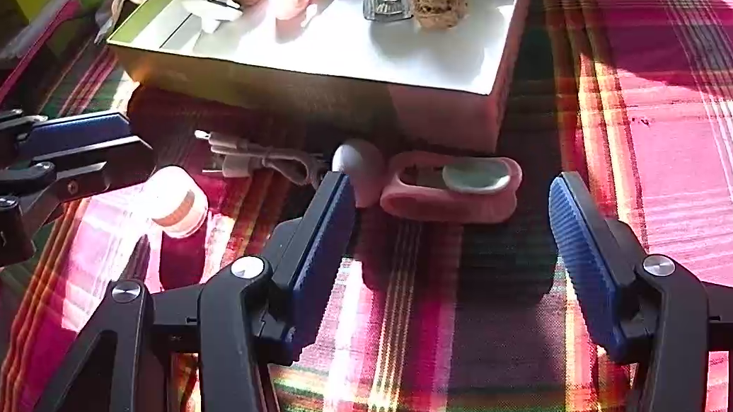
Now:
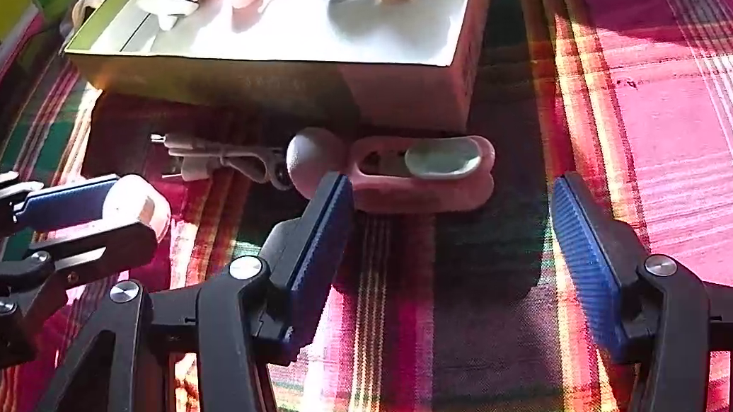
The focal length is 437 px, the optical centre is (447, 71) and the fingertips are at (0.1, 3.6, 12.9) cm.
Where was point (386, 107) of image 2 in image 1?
[424, 126]
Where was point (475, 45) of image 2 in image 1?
[507, 77]
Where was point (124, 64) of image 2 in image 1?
[165, 60]
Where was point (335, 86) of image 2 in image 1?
[376, 102]
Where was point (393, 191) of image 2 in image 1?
[427, 201]
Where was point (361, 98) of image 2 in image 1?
[402, 115]
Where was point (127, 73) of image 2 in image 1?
[168, 70]
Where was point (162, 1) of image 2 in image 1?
[207, 5]
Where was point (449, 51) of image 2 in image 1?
[484, 80]
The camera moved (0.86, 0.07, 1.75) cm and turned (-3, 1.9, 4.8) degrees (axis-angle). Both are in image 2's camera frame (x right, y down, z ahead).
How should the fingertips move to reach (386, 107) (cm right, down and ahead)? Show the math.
Match in image 1: (424, 126)
Lens distortion: small
Without the rotation = (424, 126) rotated by (3, -1.9, -4.8) degrees = (413, 105)
Disparity in x = 413 - 386 = 27 px
Pixels from centre = 413 - 447 = -34 px
Depth = (focal length * move right - pixels from centre * move ahead) / disparity = (437 * 0.86 - (-34) * 1.75) / 27 = (375.82 - (-59.5)) / 27 = 435.32 / 27 = 16.1 cm
Right of the camera = (x - centre x) * depth / focal length = (386 - 447) * 16.1 / 437 = -2.2 cm
Down from the camera = (y - centre y) * depth / focal length = (107 - 71) * 16.1 / 437 = 1.3 cm
From the fingertips = (right, down, depth) - fingertips = (-2.2, 1.3, 16.1) - (0.1, 3.6, 12.9) = (-2.3, -2.3, 3.2) cm
Between the fingers? no
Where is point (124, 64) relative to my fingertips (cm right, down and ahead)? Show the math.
Match in image 1: (165, 60)
Lens distortion: too large to triangulate
Depth by eye ≈ 17.2 cm
Right of the camera ≈ -15.9 cm
Down from the camera ≈ -0.4 cm
From the fingertips = (right, down, depth) - fingertips = (-15.9, -0.4, 17.2) - (0.1, 3.6, 12.9) = (-16.0, -4.0, 4.3) cm
Between the fingers? no
